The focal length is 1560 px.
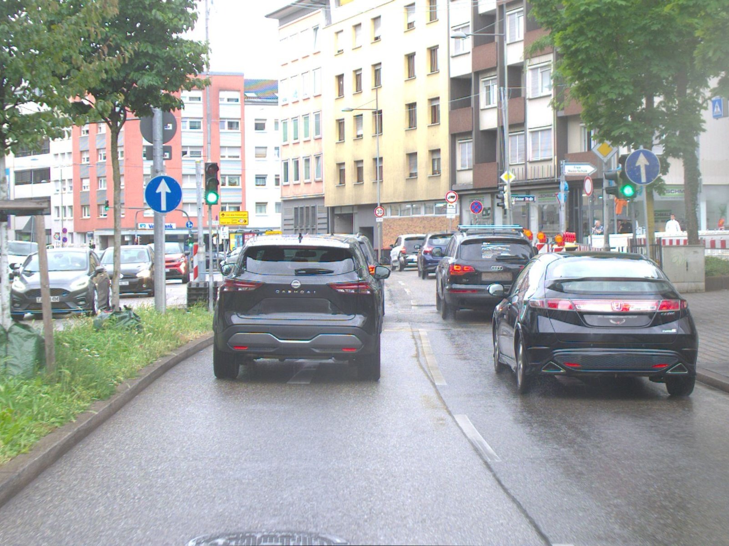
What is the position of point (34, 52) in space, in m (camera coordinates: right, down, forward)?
(-2.85, -1.90, 13.43)

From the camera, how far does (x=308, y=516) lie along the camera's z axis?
28.3 feet

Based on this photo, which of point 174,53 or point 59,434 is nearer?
point 59,434

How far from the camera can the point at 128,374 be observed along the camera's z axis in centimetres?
1525

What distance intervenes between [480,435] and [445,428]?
1.36 feet

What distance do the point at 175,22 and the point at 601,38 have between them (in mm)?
9646

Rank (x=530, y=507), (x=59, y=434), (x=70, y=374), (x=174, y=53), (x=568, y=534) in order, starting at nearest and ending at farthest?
(x=568, y=534) < (x=530, y=507) < (x=59, y=434) < (x=70, y=374) < (x=174, y=53)

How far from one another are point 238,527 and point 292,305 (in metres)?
7.95

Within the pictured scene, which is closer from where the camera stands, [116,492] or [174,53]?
[116,492]

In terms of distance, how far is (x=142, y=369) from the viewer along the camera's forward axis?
16242 millimetres

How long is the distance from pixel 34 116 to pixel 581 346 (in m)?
5.51

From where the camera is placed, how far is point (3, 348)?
1333 centimetres

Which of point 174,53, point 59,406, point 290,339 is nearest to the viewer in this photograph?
point 59,406

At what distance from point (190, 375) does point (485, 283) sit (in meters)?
11.8

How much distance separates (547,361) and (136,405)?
3942 millimetres

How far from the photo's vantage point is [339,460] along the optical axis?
10855 millimetres

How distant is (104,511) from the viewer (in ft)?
28.5

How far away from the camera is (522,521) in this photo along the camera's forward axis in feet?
28.0

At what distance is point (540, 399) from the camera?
49.8 feet

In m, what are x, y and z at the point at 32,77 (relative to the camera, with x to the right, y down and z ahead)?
(-2.76, -1.62, 12.95)

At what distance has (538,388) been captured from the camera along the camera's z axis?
15157 millimetres

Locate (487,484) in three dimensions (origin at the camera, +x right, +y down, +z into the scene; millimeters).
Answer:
(777, 1332, 9882)

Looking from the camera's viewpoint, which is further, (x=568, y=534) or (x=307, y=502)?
(x=307, y=502)
